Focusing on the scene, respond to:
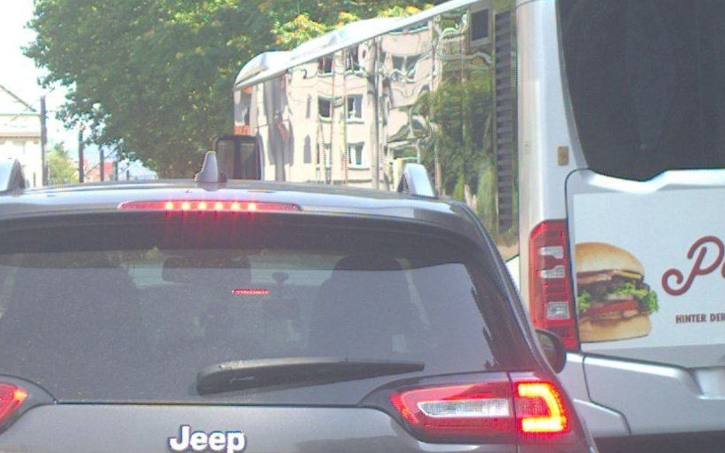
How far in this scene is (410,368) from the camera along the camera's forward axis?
20.5ft

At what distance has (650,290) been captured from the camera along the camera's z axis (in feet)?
51.1

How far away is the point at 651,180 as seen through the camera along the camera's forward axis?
617 inches

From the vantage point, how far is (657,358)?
51.2 ft

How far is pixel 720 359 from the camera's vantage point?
15667mm

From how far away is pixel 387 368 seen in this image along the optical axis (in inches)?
247

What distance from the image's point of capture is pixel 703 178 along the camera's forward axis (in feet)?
51.1

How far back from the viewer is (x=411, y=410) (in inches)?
242

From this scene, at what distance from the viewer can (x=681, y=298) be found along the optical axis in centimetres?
1560
